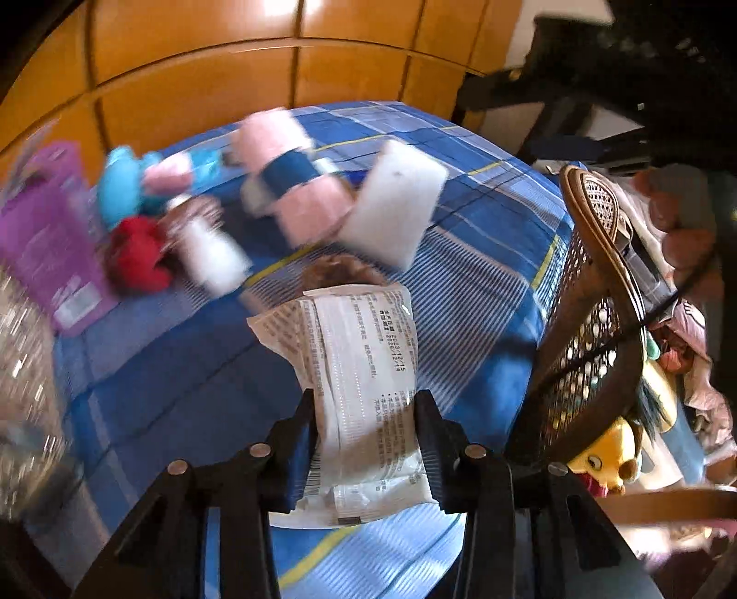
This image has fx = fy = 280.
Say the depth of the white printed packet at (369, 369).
11.6 cm from the camera.
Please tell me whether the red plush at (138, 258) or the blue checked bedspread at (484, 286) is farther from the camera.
I'd go with the blue checked bedspread.
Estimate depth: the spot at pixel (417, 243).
About 19.9 cm.
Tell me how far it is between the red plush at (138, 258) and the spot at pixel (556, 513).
Estimated: 24.0 cm.
